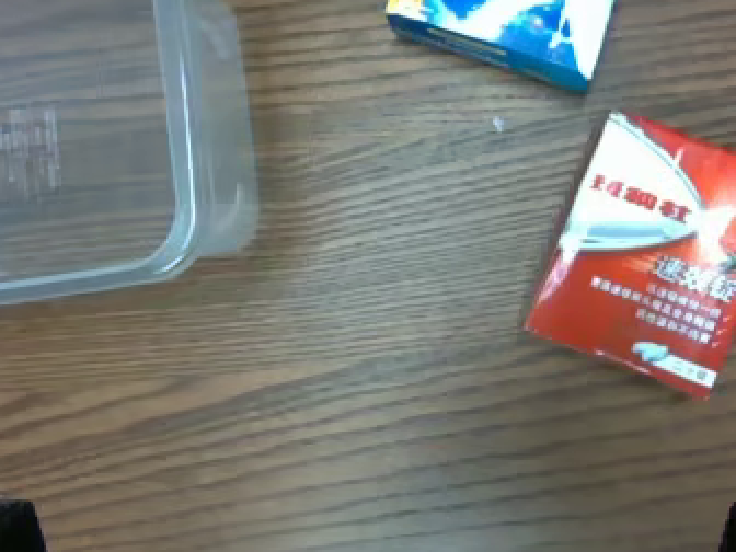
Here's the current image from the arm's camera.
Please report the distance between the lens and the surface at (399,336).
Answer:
30.2 cm
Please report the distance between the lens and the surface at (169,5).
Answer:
21.1 cm
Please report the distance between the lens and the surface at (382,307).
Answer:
30.3 cm
